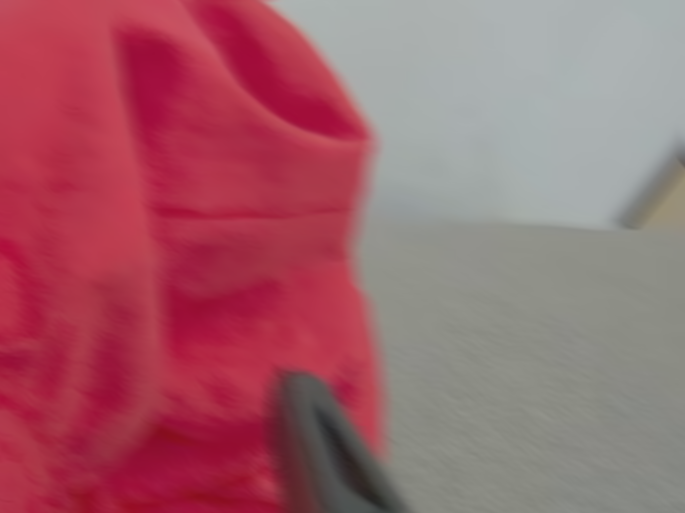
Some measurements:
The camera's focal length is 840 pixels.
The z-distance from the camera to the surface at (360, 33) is 69.5 cm.
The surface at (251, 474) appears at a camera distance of 13.9 cm.
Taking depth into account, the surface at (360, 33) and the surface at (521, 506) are 49.8 cm apart.
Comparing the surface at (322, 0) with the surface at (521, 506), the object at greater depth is the surface at (322, 0).
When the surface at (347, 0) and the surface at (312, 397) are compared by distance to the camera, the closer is the surface at (312, 397).
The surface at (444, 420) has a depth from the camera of 29.1 cm.
